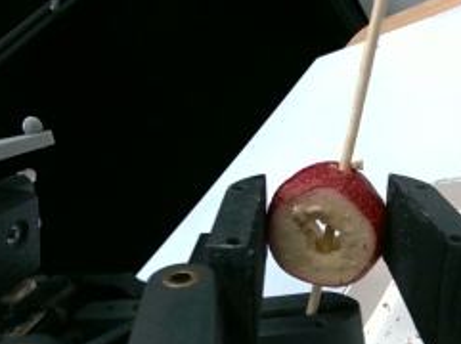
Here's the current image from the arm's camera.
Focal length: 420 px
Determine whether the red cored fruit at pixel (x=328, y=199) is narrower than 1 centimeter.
No.
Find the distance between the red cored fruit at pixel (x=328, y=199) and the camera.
Roughly 9 centimeters.
